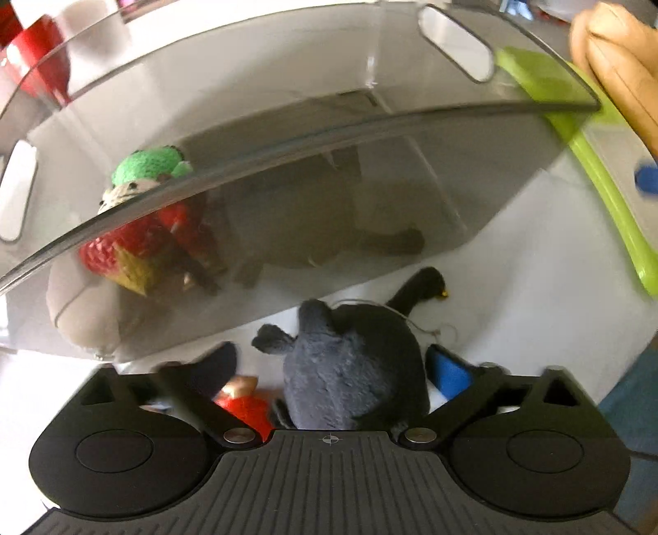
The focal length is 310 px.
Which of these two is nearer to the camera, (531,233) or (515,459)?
(515,459)

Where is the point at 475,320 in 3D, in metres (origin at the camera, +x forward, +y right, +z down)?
(0.192, 0.100, 0.030)

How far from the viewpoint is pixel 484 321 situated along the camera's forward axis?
19.2cm

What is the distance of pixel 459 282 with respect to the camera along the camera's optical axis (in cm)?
20.0

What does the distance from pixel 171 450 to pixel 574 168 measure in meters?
0.390

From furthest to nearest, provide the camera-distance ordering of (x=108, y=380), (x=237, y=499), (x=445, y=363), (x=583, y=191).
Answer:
(x=583, y=191), (x=445, y=363), (x=108, y=380), (x=237, y=499)

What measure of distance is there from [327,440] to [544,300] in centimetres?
21.7

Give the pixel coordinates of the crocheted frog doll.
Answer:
(149, 165)

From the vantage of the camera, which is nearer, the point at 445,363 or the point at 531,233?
the point at 445,363

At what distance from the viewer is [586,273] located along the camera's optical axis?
20.5 centimetres

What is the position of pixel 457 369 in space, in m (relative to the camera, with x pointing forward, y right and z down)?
(0.108, 0.049, 0.036)

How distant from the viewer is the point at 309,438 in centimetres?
6.2

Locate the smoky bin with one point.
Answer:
(370, 173)

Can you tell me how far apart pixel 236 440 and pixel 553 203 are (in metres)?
0.302

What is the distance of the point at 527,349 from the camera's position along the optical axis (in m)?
0.186

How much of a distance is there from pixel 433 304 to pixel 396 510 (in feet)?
0.538

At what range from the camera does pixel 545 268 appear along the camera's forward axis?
0.674 feet

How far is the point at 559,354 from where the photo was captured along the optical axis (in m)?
0.184

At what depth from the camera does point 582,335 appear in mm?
188

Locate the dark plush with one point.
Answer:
[354,371]
